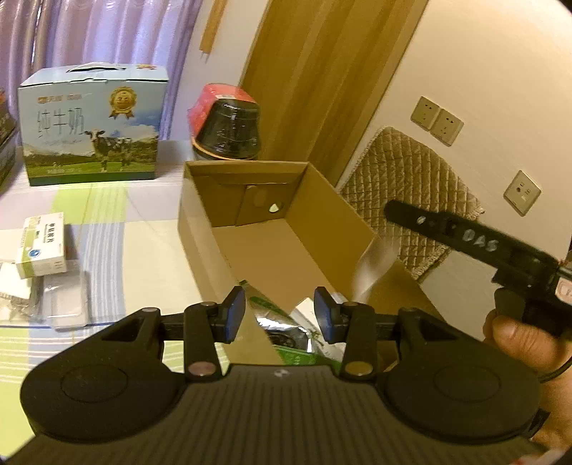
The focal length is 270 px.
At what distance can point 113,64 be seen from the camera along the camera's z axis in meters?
0.35

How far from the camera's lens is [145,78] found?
0.33m

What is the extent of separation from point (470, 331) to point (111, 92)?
1.02m

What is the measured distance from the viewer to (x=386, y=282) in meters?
0.34

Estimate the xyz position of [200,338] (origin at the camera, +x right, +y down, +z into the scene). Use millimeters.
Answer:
(-25, 34, 75)

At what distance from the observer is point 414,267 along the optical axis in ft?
2.24

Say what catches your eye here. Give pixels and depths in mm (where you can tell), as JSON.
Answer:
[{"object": "medicine box", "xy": [41, 246]}, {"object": "cardboard box", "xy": [272, 235], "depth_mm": 476}, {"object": "clear pack", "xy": [64, 304]}, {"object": "table", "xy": [107, 250], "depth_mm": 331}]

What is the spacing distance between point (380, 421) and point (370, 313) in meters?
0.05

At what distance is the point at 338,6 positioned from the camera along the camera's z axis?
498 mm

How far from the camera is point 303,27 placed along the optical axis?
1.708ft

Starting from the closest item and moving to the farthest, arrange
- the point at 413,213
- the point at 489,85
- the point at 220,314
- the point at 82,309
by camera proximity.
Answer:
the point at 220,314, the point at 413,213, the point at 82,309, the point at 489,85

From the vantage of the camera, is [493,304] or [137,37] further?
[137,37]

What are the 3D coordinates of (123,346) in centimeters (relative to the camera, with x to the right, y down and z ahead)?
(-4.5, 3.4, 6.2)

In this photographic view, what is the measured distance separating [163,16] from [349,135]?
101.7cm

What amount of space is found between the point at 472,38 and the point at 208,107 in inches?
30.36

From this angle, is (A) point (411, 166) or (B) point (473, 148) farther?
(A) point (411, 166)

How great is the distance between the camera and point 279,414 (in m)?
0.05

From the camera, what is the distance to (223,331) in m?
0.10
